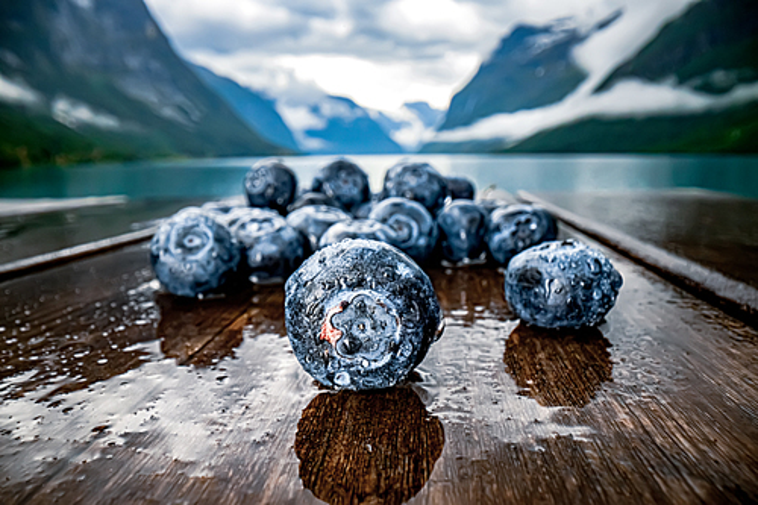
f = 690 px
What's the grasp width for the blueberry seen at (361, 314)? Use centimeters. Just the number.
1.6

